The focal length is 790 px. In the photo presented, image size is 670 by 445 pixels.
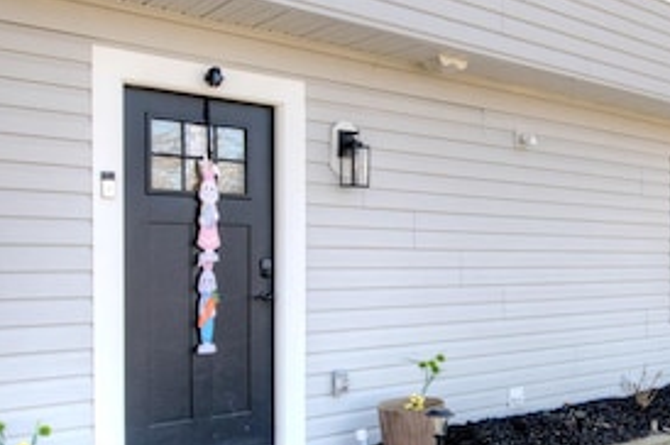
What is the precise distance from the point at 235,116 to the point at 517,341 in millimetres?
2759

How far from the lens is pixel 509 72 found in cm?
551

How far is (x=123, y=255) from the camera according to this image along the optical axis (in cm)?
427

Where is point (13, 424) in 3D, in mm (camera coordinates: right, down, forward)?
(-1482, 956, 3927)

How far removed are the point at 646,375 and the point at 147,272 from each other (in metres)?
4.76

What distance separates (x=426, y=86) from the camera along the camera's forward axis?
5462 mm

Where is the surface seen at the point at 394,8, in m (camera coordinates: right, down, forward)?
(0.37, -1.23, 4.61)

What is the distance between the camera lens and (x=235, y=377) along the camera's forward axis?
15.3 feet

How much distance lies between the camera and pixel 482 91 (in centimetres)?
576

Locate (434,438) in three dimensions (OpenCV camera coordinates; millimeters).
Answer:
(598, 1286, 4594)

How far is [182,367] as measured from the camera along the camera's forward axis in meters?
4.49

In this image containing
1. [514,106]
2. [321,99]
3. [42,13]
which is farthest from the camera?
[514,106]

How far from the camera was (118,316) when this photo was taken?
13.8 ft

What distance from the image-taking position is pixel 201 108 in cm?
461

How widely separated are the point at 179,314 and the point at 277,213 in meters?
0.82

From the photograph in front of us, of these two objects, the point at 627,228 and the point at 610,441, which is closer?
the point at 610,441

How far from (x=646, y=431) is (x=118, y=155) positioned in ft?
13.9

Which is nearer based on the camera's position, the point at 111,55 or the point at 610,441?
the point at 111,55

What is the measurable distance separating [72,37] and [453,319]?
2993 millimetres

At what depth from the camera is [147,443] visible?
14.4ft

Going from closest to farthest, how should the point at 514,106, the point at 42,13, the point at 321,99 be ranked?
the point at 42,13, the point at 321,99, the point at 514,106

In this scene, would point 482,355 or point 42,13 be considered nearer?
point 42,13

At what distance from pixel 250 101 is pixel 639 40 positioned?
10.6ft
